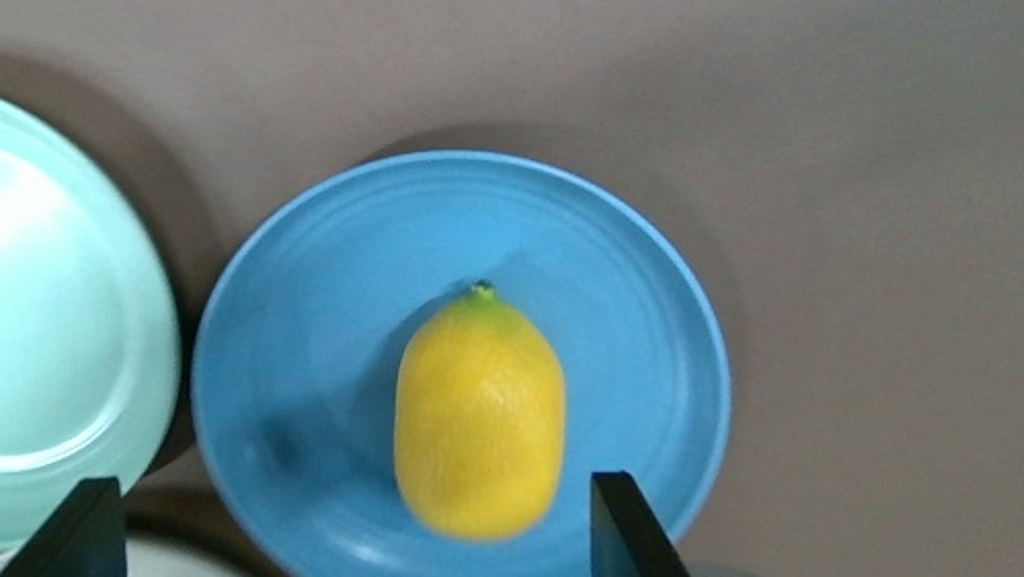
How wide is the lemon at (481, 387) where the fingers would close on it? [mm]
~58 millimeters
